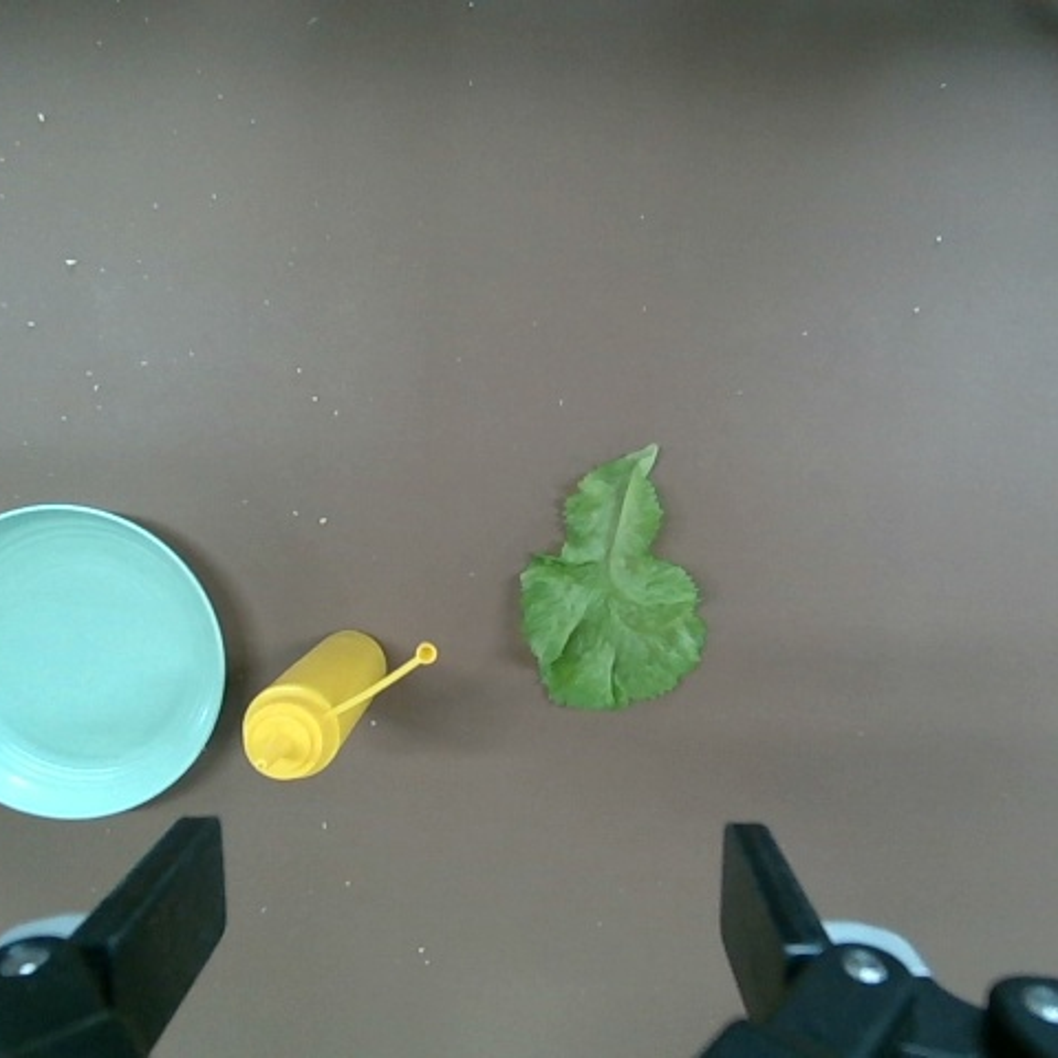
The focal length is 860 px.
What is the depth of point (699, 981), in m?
0.565
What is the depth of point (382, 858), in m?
0.559
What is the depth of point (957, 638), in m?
0.543
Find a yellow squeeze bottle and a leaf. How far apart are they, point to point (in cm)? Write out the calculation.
Yellow squeeze bottle: at (303, 717), depth ≈ 39.6 cm
Leaf: at (611, 627), depth ≈ 53.0 cm
Offset in the image plane ≈ 15.7 cm
Depth offset = 53.0 - 39.6 = 13.4 cm
Total distance = sqrt(offset in the image plane^2 + depth offset^2) = sqrt(15.7^2 + 13.4^2) = 20.6 cm
